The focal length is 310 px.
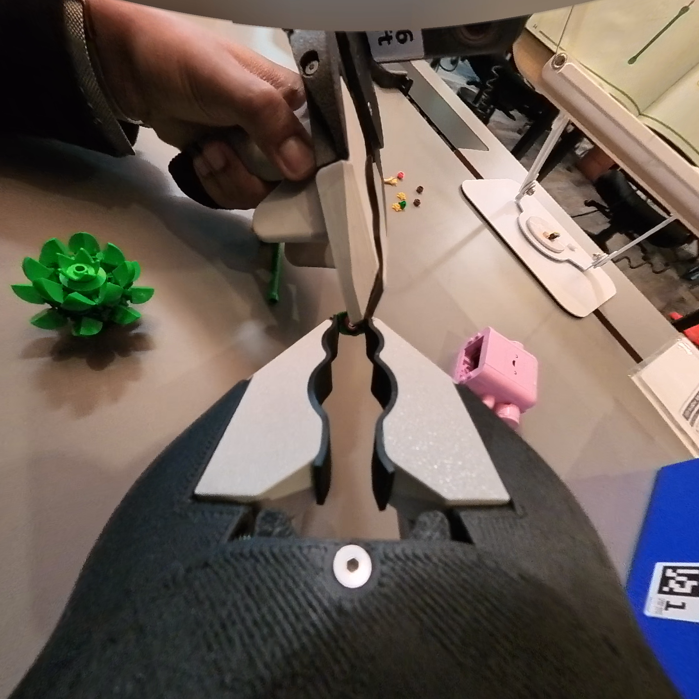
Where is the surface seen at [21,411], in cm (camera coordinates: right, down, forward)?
(-13.8, 2.6, 13.5)

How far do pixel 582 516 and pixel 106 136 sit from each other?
0.263 m

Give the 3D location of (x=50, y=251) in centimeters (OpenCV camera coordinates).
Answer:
(-12.5, -4.1, 13.4)

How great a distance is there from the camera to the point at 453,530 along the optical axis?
0.062 meters

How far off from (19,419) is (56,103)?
0.520 feet

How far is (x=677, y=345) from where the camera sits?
1.387 ft

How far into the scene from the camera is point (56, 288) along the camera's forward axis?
0.422 feet

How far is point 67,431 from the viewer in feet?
0.452

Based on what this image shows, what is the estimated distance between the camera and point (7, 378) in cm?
13.9

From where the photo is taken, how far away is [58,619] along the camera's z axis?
0.112m

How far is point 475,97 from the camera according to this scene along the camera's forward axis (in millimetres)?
2641

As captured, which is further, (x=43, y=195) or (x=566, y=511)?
(x=43, y=195)

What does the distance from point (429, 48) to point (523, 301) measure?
243 mm

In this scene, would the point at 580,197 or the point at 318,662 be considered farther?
the point at 580,197

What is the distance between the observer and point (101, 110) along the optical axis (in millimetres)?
166

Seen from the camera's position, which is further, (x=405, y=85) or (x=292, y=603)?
(x=405, y=85)

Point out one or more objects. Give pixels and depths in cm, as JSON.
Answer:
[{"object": "white stand", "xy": [547, 237], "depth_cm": 40.2}, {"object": "green leafy lego plant", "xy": [80, 286], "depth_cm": 13.7}, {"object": "green rod", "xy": [275, 277], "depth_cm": 21.5}, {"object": "blue bin", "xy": [689, 574], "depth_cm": 18.2}]

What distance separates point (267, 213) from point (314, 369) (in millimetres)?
94
